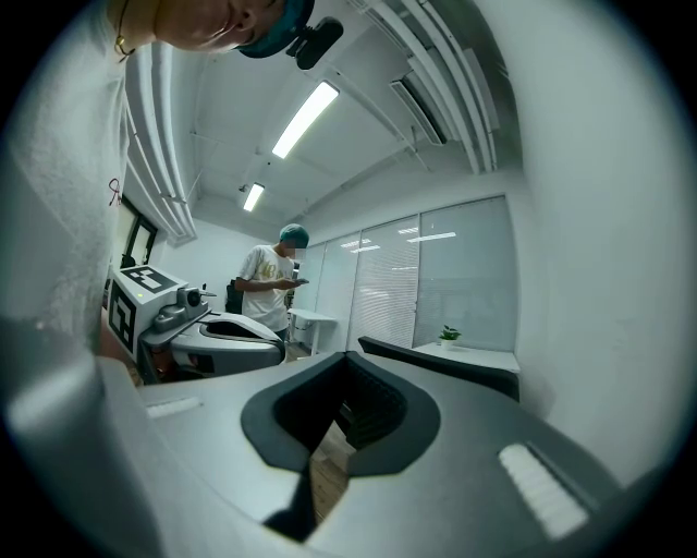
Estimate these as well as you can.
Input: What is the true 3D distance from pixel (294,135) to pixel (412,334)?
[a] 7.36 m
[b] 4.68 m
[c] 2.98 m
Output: c
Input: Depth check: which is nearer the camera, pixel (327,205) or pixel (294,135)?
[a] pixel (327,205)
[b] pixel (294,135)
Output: b
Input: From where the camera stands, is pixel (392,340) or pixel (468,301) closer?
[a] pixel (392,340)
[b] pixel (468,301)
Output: b
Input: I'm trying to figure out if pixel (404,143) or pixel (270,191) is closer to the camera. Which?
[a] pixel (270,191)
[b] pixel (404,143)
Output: b
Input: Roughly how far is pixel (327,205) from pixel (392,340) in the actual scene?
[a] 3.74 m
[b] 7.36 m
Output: a
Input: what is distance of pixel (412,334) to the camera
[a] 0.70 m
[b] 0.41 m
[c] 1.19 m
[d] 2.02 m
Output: d
